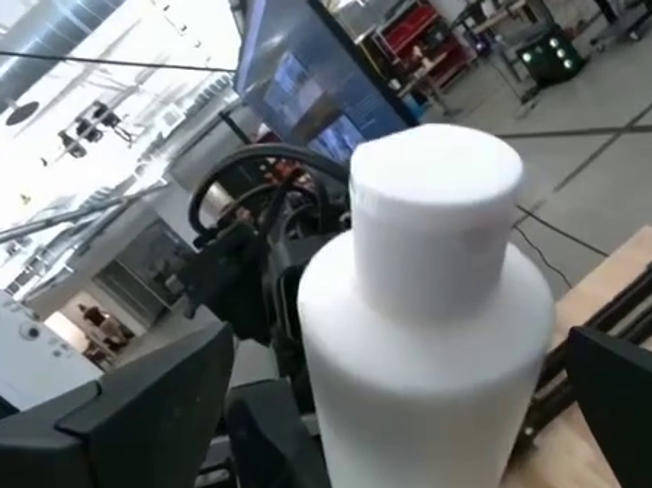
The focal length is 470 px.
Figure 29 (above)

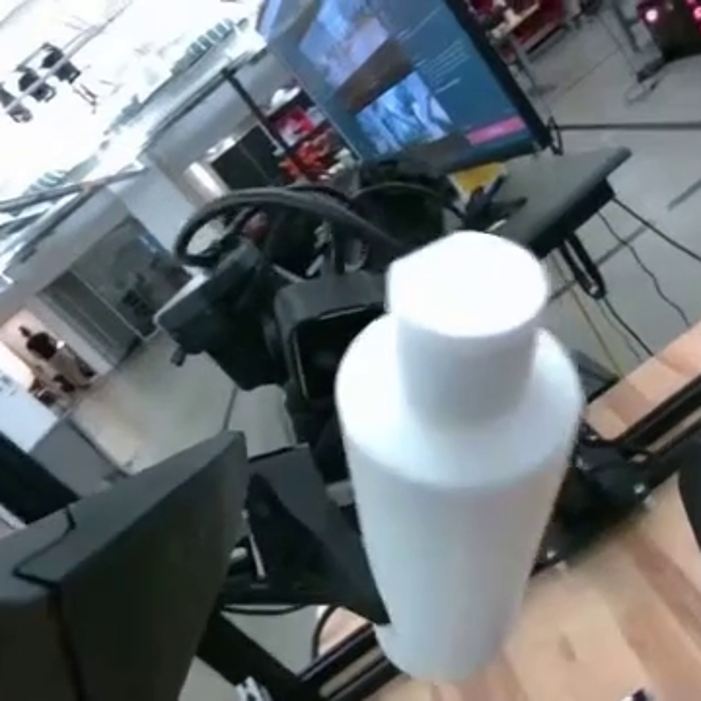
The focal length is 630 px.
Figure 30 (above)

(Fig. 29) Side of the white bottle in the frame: right.
